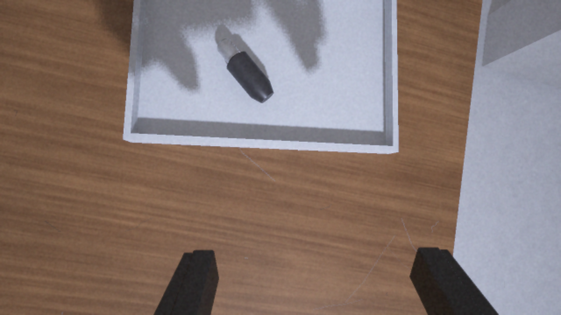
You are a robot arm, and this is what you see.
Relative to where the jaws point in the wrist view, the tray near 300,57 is 4.8 centimetres up.
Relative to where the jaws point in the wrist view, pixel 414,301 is 9.8 centimetres down.
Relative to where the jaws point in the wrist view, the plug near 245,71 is 4.4 centimetres up.
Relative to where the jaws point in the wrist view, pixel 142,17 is 7.2 centimetres up.
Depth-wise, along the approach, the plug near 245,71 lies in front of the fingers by 10.3 centimetres.
